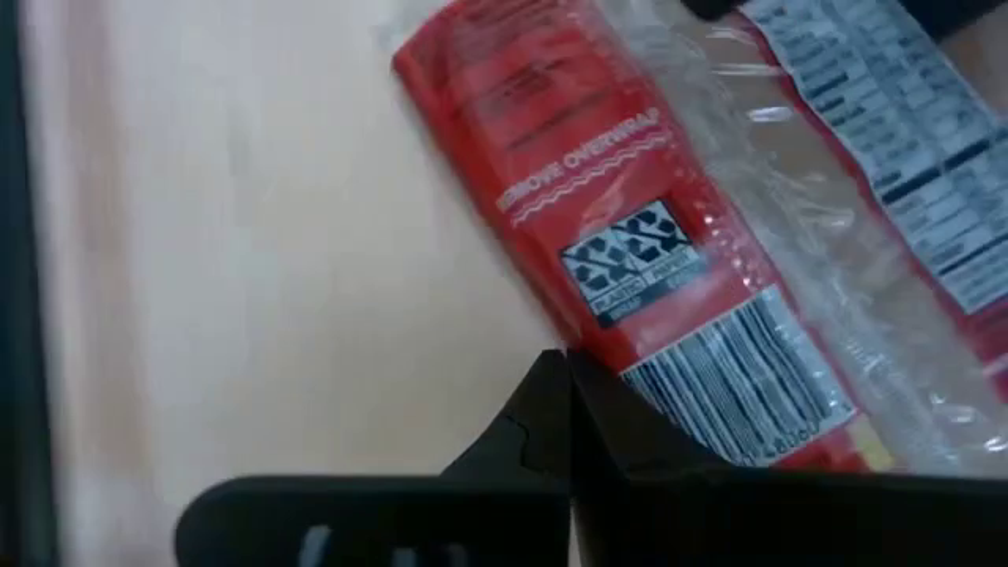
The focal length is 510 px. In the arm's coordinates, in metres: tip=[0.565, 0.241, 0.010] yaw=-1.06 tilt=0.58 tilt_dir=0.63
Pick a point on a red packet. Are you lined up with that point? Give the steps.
Red packet: at (632, 284)
Spot straight below the gripper: (559, 373)
Gap right in the image: about 0.016 m
Gap up in the image: about 0.018 m
Image right, in the arm's axes = (cos(yaw), sin(yaw)) = (cos(-1.06), sin(-1.06)) = (0.489, -0.872)
Image up, in the arm's axes = (-sin(yaw), cos(yaw)) = (0.872, 0.489)
Move = gap right * image right + gap up * image up = 0.016 * (0.489, -0.872) + 0.018 * (0.872, 0.489) = (0.024, -0.005) m
New position = tip + move = (0.565, 0.241) + (0.024, -0.005) = (0.589, 0.236) m
Length of the move = sqrt(0.024^2 + (-0.005)^2) = 0.025 m
Lined up (within 0.02 m)? 0.025 >= 0.02, so no
